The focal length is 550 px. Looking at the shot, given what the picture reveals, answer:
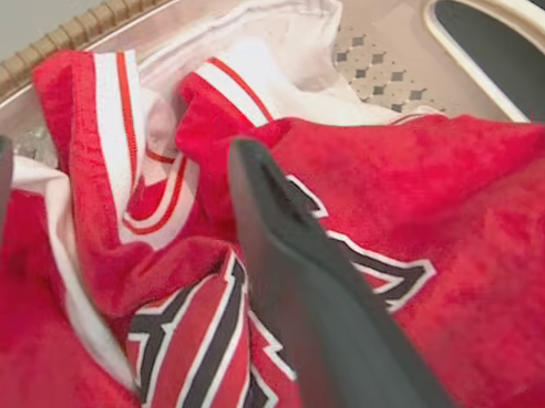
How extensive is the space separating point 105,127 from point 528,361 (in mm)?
151

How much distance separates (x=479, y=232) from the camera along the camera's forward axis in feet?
0.61

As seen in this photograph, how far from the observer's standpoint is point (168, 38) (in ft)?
0.75

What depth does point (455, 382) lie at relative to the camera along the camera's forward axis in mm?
193

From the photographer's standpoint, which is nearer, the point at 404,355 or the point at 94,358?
the point at 404,355

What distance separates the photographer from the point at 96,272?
0.585 feet

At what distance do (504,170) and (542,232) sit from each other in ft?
0.10

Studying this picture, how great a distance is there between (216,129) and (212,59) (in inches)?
1.39

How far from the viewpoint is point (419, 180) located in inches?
8.26

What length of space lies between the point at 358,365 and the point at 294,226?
0.02 meters

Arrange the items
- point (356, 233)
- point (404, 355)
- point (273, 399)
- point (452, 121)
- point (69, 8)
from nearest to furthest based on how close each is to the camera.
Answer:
1. point (404, 355)
2. point (273, 399)
3. point (356, 233)
4. point (452, 121)
5. point (69, 8)

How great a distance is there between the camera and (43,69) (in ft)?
0.56

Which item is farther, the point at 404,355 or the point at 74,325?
the point at 74,325

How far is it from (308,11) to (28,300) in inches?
7.07

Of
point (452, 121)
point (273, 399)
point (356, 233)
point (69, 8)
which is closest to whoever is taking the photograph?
point (273, 399)

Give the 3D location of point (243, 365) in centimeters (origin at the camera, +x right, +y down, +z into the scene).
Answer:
(-0.9, 4.7, 17.0)

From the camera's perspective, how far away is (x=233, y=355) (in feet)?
0.55

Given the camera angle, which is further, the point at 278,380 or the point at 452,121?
the point at 452,121

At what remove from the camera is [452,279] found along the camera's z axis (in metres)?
0.18

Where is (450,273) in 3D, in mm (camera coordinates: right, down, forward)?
(49, 19, 182)

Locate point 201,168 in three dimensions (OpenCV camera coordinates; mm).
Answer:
(-31, -16, 243)

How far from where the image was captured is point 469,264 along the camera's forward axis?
0.18m
